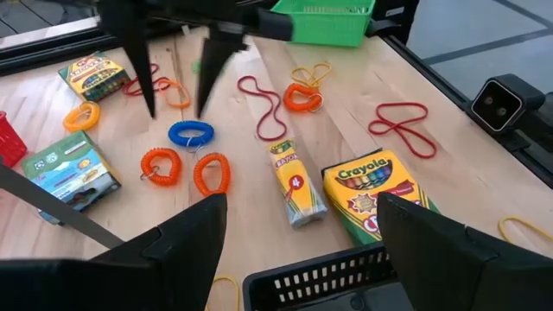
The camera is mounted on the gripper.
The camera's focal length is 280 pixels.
**Question:** Work out where to send the fingers, relative to themselves, to reach the small yellow crayon pack at (306,208). Use inches. Answer in JSON. Use signs: + is right and down and forward.
**Answer:** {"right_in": 0.6, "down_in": 2.9, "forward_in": 5.0}

**Question:** Which way, up or down in its own camera frame, should the end effector shift to point directly at the black basket at (287,286)? Answer in JSON.
**Answer:** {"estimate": "down"}

**Question:** Give me the side offset to the box at (67,168), measured from the fingertips. Use inches. Answer in JSON. Count right as positive.
**Answer:** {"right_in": -9.8}

**Question:** How far in front of the tool tip does the black basket at (287,286) sit along the gripper's axis, ignoring sideways offset (inches)? Answer in JSON.
**Answer:** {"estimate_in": 2.5}

